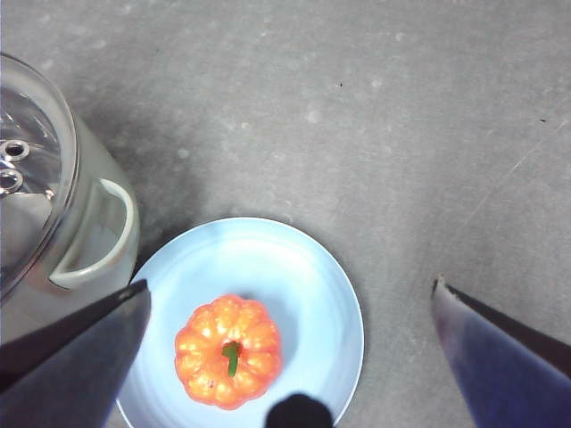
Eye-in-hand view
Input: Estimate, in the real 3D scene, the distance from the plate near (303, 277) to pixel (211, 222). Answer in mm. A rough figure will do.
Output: 96 mm
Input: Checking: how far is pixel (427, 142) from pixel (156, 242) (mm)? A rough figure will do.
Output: 295 mm
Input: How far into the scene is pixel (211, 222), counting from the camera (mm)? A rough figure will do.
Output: 358 mm
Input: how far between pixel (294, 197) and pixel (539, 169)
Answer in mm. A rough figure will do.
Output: 253 mm
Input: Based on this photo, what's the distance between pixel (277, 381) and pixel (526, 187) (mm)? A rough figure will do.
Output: 306 mm
